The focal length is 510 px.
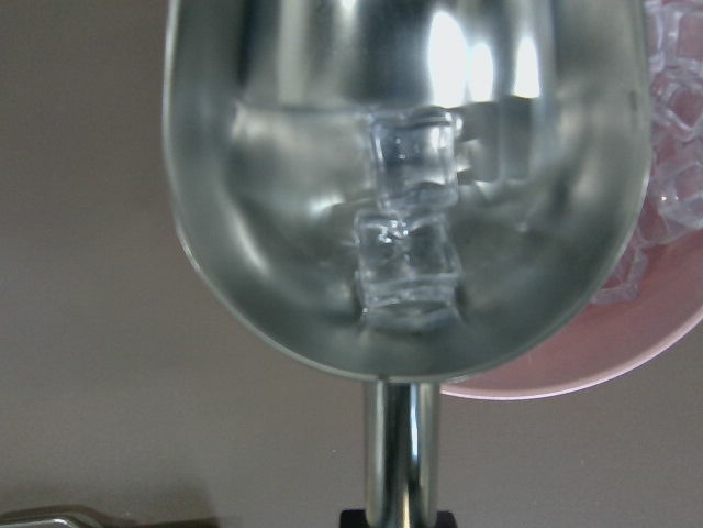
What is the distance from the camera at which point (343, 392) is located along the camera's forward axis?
0.29m

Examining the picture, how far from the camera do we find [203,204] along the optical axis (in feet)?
0.35

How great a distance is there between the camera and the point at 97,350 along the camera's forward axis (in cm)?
30.4

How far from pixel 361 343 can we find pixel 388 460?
2.9 centimetres

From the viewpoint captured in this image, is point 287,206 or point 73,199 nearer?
point 287,206

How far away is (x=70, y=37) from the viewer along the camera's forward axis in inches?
12.24

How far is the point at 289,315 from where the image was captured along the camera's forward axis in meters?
0.11

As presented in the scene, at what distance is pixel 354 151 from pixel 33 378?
29.3cm

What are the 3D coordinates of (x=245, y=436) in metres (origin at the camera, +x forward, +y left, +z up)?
(0.292, 0.062, -0.100)

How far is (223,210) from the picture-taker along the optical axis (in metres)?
0.11

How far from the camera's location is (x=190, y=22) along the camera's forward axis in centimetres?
12.8

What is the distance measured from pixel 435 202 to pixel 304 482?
229mm

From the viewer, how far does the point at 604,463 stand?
269 mm

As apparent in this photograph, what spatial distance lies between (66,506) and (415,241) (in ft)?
1.01

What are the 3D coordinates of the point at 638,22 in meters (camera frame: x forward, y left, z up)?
(0.134, -0.076, 0.064)

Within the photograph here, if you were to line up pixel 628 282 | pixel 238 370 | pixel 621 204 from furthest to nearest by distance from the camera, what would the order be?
pixel 238 370 → pixel 628 282 → pixel 621 204

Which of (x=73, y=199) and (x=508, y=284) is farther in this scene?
(x=73, y=199)

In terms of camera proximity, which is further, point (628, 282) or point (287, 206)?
point (628, 282)

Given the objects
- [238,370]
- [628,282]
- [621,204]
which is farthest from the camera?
[238,370]

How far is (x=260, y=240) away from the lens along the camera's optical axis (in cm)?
10.9

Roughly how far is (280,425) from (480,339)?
21.1 centimetres

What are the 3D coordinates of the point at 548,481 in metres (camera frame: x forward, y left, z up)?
(0.272, -0.105, -0.117)

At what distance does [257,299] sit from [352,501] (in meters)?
0.22
